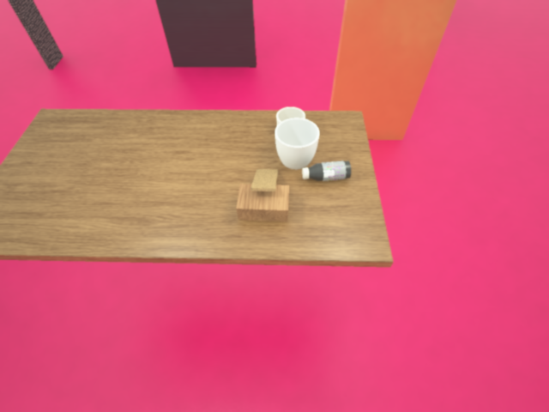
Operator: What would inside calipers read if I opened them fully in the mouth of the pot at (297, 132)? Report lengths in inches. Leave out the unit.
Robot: 4.5
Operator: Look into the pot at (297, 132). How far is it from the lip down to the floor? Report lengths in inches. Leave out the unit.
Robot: 3.8
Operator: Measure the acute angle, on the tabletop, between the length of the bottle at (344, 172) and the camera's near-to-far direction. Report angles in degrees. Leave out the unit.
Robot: 85
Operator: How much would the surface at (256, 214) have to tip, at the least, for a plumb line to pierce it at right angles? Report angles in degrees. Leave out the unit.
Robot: 90
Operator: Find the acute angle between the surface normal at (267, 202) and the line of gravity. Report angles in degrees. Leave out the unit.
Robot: 0
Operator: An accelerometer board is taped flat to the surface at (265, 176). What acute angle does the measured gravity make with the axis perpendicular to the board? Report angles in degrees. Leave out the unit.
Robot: 29
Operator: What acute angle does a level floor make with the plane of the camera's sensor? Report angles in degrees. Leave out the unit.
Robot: 37
